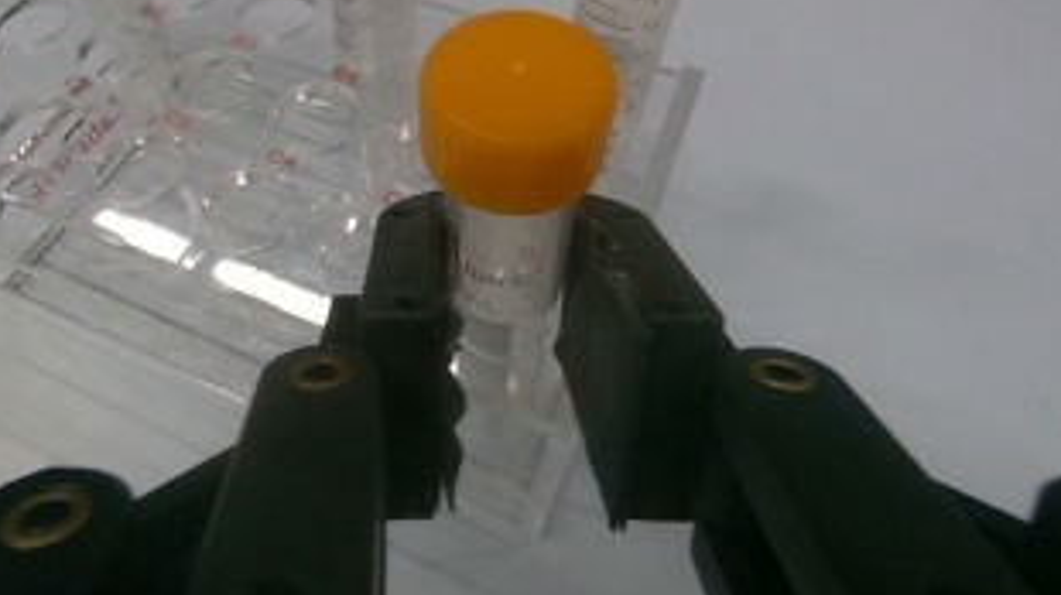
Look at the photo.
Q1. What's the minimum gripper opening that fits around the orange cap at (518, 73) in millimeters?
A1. Roughly 16 millimetres.

